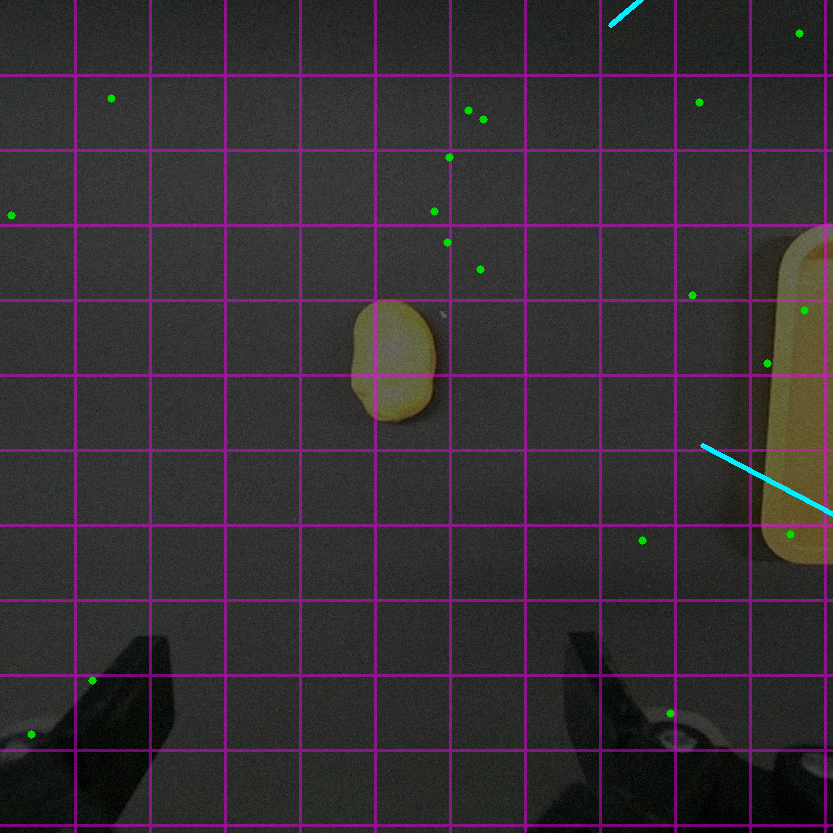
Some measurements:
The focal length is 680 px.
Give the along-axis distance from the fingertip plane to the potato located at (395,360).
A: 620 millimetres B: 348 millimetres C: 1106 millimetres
B
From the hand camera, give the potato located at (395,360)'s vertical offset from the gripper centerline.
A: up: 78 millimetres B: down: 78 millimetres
A
